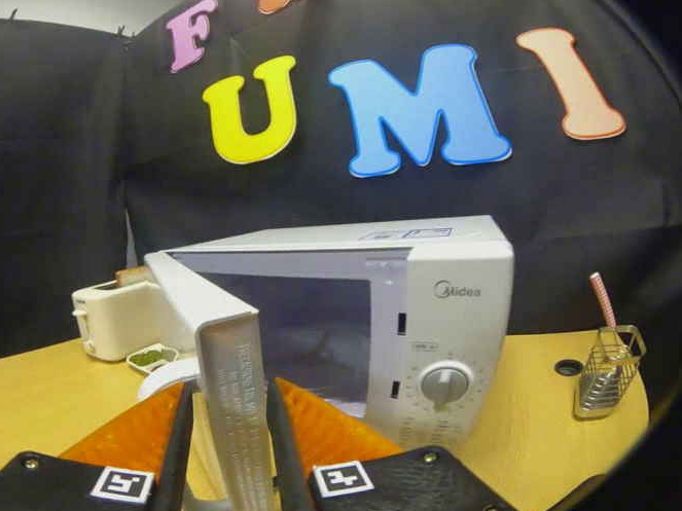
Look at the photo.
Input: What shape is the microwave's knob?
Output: The microwave's knob is round.
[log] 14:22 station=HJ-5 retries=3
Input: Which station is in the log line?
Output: The station in the log line is HJ-5.
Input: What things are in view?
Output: A white microwave, a toaster with bread, a small dish of something green, a metal holder, colorful letters on a black cloth and orange gripper fingers are in view.
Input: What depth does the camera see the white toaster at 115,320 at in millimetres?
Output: It's 508 mm away.
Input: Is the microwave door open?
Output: Yes, it's open.
